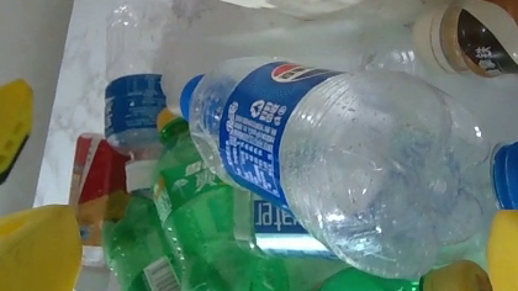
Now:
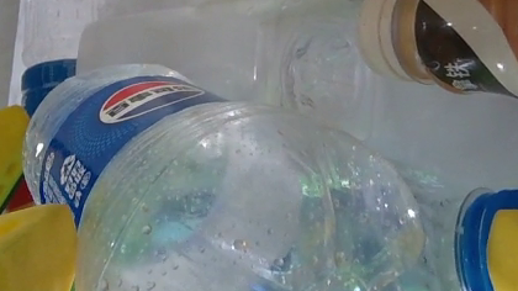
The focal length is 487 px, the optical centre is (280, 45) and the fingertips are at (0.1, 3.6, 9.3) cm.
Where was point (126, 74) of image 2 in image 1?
[273, 62]
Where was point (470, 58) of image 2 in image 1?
[493, 45]
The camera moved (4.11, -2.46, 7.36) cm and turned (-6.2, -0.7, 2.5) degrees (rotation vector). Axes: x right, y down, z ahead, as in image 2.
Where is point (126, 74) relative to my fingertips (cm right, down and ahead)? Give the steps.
Same point in image 1: (273, 62)
Lens distortion: small
Corrected for the turn = (273, 62) rotated by (6.2, 0.7, -2.5) degrees = (279, 9)
Disparity in x = 279 - 126 = 153 px
Pixels from centre = 279 - 280 = -1 px
Depth = (focal length * move right - pixels from centre * move ahead) / disparity = (487 * 4.11 - (-1) * 7.36) / 153 = (2001.57 - (-7.36)) / 153 = 2008.93 / 153 = 13.1 cm
Right of the camera = (x - centre x) * depth / focal length = (126 - 280) * 13.1 / 487 = -4.1 cm
Down from the camera = (y - centre y) * depth / focal length = (74 - 45) * 13.1 / 487 = 0.8 cm
Offset = (right, down, depth) - fingertips = (-4.1, 0.8, 13.1) - (0.1, 3.6, 9.3) = (-4.2, -2.8, 3.8) cm
Between the fingers? no
